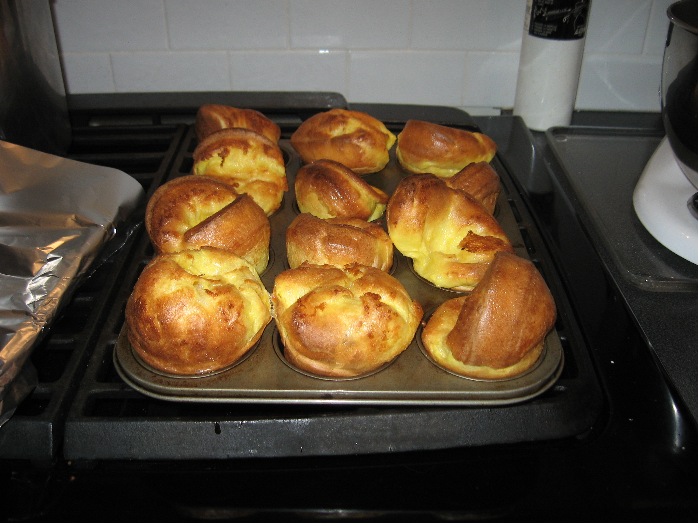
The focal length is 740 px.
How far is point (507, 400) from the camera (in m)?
0.43
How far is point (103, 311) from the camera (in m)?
0.48
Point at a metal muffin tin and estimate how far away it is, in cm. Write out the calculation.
Pixel: (365, 388)
Endpoints: (117, 367), (553, 332)
Size in pixels = √((553 - 117)² + (367 - 332)²) = 437 px
Physical size ≈ 26.0 cm
Distance from the camera = focal length · physical size / size in pixels = 740 · 26.0 / 437 = 44.0 cm
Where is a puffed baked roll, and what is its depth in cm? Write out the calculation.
Pixel: (342, 318)
Endpoints: (274, 311), (416, 325)
Size in pixels = √((416 - 274)² + (325 - 311)²) = 143 px
Physical size ≈ 8.7 cm
Distance from the camera = focal length · physical size / size in pixels = 740 · 8.7 / 143 = 45.0 cm
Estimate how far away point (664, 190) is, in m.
0.56
